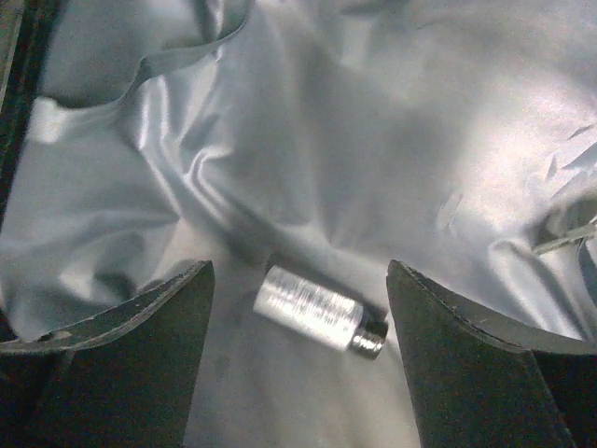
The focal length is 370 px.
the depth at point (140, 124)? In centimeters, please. 23.7 cm
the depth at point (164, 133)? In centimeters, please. 24.1 cm
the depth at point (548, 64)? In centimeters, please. 20.1 cm
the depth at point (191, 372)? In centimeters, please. 12.0 cm
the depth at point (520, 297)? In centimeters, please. 22.7 cm
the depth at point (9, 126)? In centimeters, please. 17.8 cm
